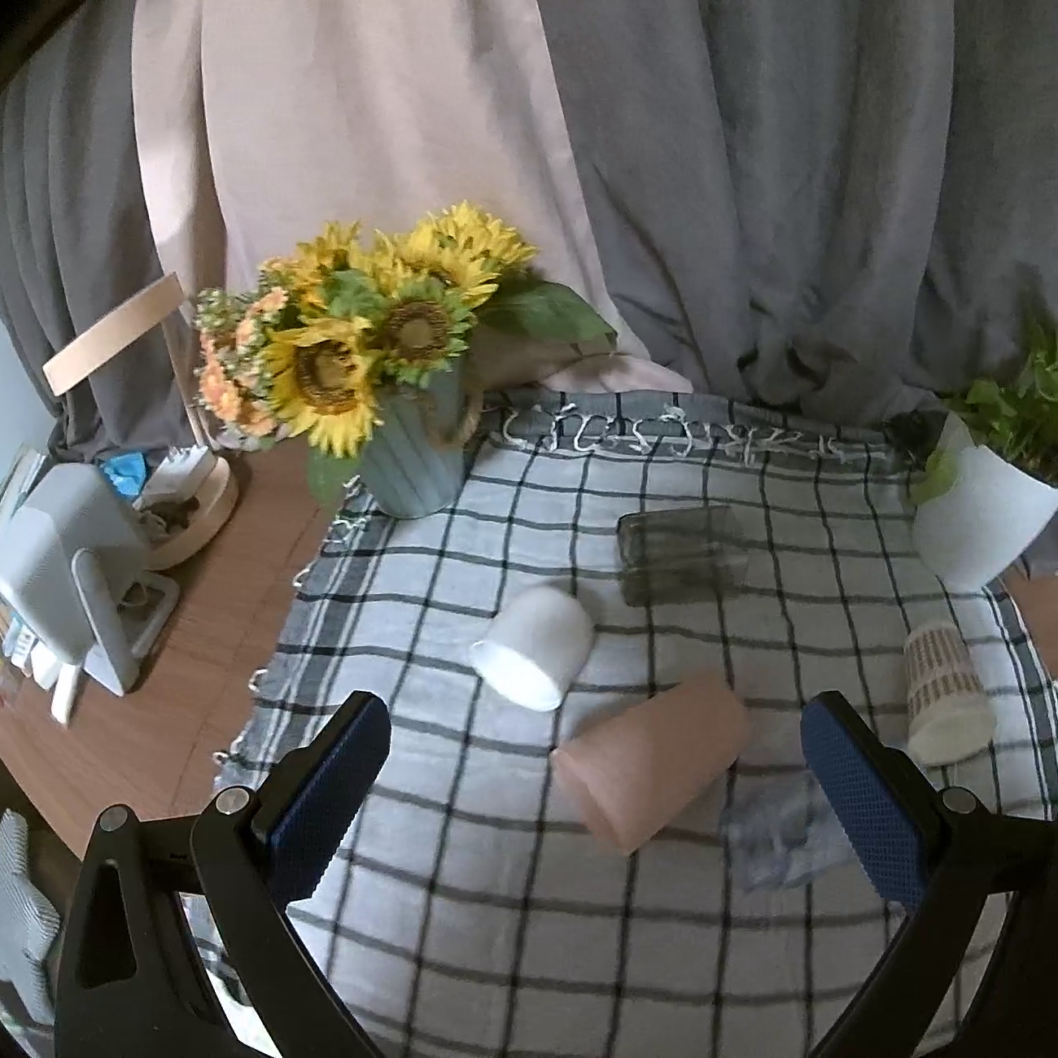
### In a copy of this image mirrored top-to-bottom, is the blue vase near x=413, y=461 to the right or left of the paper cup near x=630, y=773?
Left.

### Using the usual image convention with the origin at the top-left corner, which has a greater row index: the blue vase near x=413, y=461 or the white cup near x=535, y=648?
The white cup.

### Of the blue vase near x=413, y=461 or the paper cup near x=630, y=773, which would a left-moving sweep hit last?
The blue vase.

